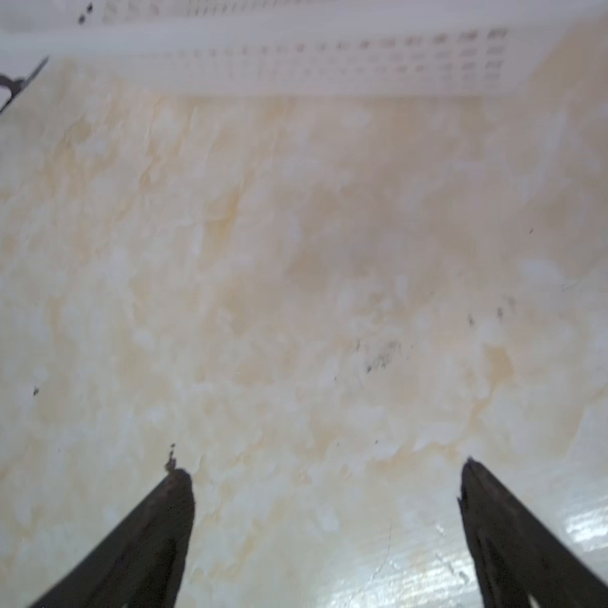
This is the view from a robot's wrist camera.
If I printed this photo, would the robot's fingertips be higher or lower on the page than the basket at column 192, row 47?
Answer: lower
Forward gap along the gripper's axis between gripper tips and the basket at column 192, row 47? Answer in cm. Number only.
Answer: 11.8
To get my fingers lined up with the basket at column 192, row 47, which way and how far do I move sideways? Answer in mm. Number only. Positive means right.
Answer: -57
